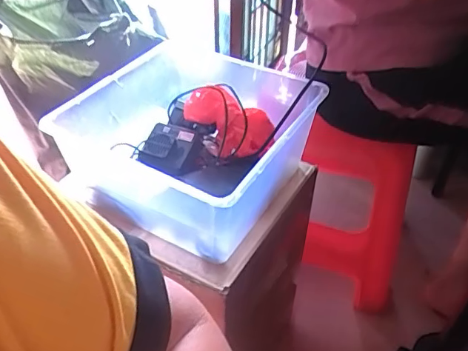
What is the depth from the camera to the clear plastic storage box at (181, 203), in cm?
70.9
